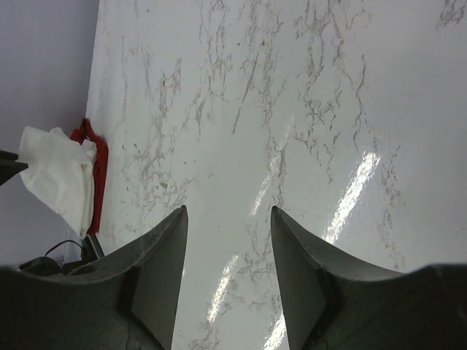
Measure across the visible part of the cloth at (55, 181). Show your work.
Physical span ≈ 15.5 cm
Edge pixels: (23, 180), (93, 183)
Span in the image = √((93 − 23)² + (183 − 180)²) = 70 px
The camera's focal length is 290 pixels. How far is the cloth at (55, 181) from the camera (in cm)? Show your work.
Distance = focal length × physical span / span in the image = 290 × 15.5 / 70 = 64.2 cm
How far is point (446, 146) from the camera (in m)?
0.171
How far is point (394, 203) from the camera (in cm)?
19.4
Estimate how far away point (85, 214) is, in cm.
67.1
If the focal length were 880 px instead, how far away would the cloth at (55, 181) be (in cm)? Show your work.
Distance = focal length × physical span / span in the image = 880 × 15.5 / 70 = 194.9 cm
